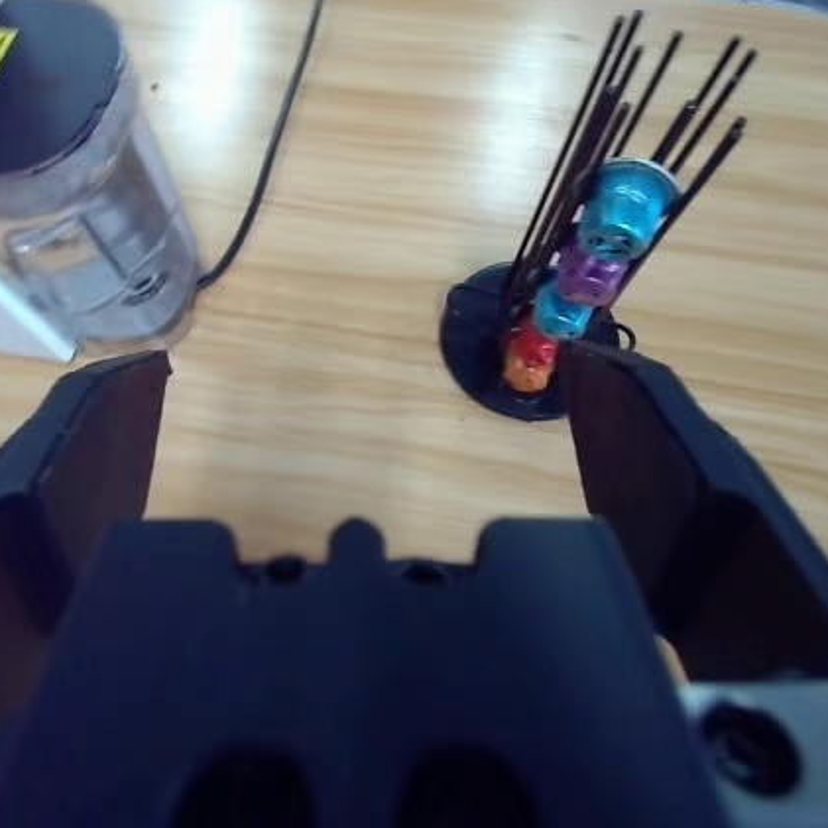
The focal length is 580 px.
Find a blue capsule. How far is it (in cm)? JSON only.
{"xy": [628, 203], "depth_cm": 20.9}
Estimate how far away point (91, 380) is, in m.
0.10
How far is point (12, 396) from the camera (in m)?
0.36
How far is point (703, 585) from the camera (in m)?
0.08
